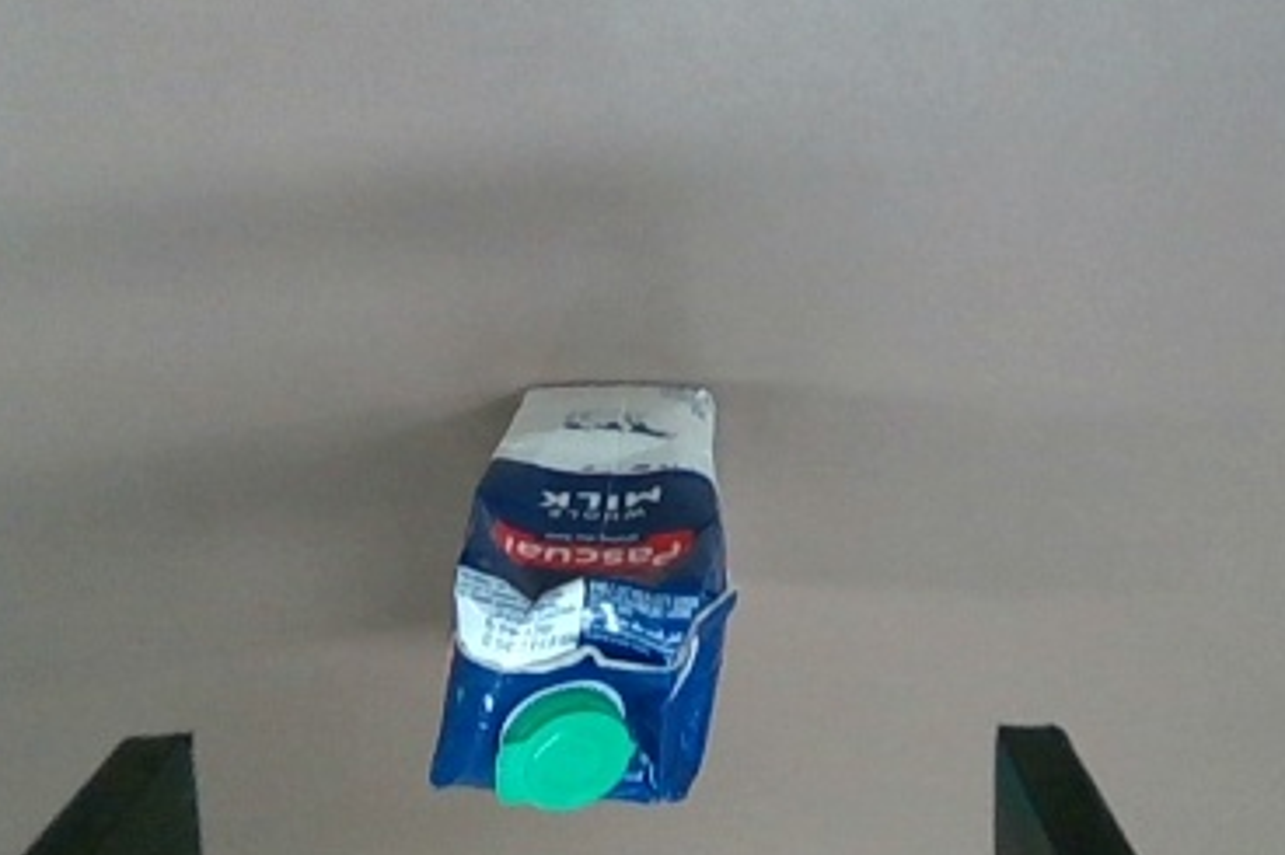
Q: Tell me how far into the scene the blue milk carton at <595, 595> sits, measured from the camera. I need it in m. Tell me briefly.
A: The range from the camera to the blue milk carton at <595, 595> is 0.353 m.
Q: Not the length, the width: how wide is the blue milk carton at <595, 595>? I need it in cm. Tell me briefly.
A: The true width of the blue milk carton at <595, 595> is 7.7 cm.
